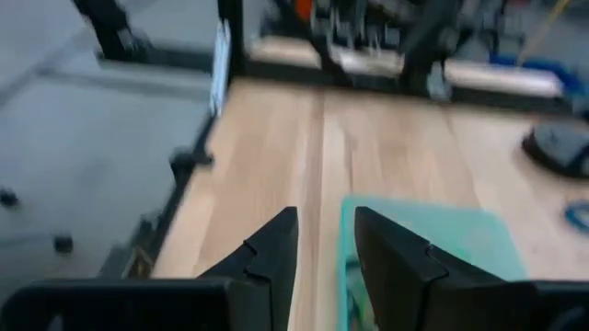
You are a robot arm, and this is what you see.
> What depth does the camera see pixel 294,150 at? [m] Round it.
0.48 metres
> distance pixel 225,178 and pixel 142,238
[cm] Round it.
14 centimetres
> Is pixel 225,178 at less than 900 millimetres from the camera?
yes
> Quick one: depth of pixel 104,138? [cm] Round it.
160 centimetres
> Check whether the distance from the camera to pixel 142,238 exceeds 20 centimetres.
yes
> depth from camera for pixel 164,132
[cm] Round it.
150 centimetres
